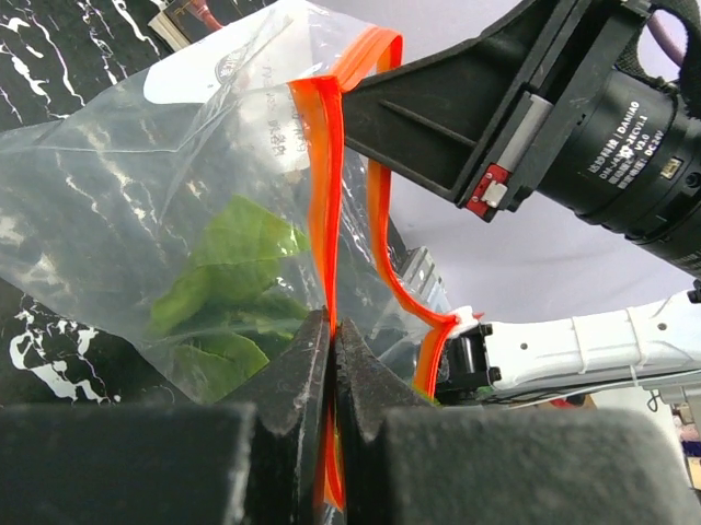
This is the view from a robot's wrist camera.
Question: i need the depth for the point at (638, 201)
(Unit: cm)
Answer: 18.7 cm

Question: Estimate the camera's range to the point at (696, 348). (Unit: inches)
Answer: 16.5 in

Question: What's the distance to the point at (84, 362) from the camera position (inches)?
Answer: 11.8 in

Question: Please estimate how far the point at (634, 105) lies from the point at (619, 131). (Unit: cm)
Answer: 1.1 cm

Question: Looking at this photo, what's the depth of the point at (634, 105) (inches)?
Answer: 7.0 in

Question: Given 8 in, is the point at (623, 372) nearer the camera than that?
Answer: no

